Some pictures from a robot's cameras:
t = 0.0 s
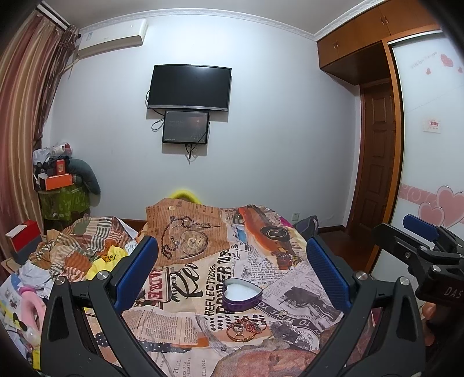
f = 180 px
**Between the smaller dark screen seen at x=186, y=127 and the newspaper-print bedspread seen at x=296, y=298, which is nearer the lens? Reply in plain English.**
The newspaper-print bedspread is the nearer one.

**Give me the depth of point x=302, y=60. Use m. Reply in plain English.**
1.56 meters from the camera.

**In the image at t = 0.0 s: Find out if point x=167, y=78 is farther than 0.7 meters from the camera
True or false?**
True.

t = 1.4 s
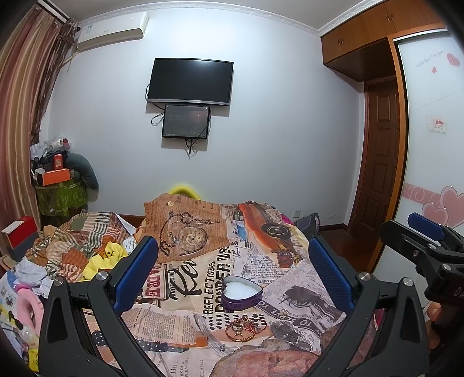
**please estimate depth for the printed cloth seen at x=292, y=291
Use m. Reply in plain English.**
0.40 meters, roughly.

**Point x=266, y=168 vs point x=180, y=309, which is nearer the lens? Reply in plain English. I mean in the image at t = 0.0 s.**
The nearer one is point x=180, y=309.

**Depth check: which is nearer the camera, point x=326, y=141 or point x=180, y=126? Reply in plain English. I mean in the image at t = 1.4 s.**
The closer one is point x=180, y=126.

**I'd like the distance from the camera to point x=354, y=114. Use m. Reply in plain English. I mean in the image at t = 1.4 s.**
About 1.78 meters from the camera.

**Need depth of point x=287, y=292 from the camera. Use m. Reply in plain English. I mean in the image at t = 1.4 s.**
Roughly 0.40 meters.

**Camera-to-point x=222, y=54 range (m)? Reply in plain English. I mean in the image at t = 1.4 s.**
1.38 meters.

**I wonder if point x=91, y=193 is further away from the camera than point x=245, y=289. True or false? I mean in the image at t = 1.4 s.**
True.

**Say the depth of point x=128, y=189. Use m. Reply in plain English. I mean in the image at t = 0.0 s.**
That's 1.52 meters.

